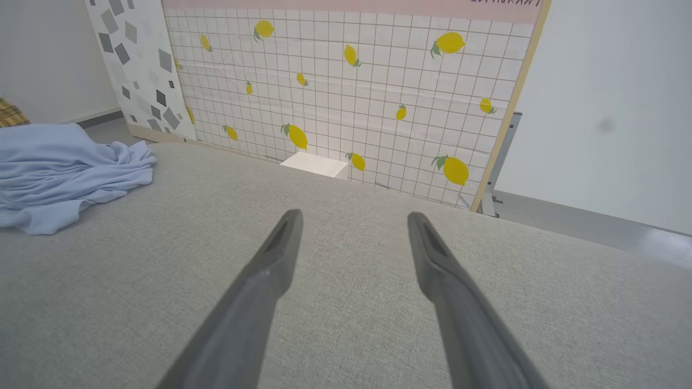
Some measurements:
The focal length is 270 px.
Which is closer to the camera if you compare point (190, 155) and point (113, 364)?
point (113, 364)
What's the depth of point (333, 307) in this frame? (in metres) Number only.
0.242
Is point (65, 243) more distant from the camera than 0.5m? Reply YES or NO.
NO
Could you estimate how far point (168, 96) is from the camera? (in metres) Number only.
1.209
